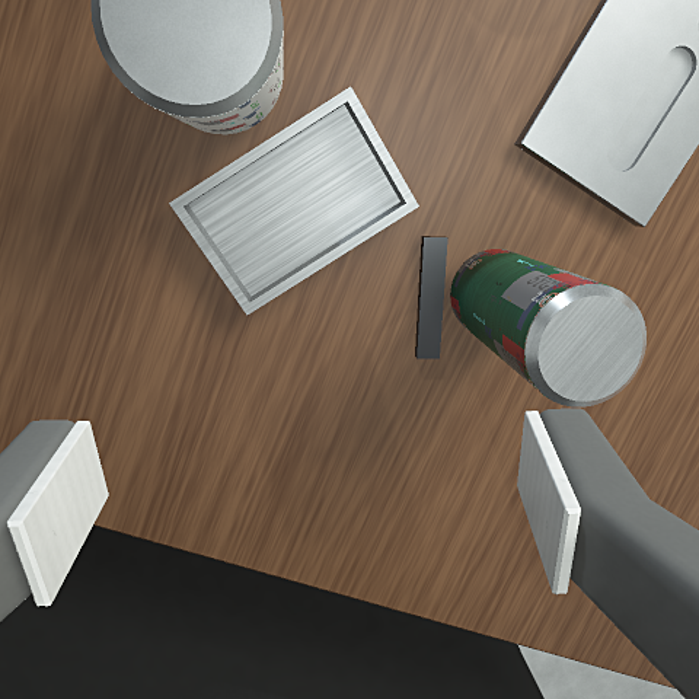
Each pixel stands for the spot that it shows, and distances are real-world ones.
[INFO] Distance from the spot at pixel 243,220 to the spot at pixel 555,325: 185 millimetres
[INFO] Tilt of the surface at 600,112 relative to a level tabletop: 0°
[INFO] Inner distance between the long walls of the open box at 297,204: 60 millimetres
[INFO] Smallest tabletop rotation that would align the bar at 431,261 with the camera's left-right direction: 88°
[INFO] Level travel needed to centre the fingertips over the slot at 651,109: 219 millimetres
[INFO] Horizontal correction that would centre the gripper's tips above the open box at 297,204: 28 millimetres
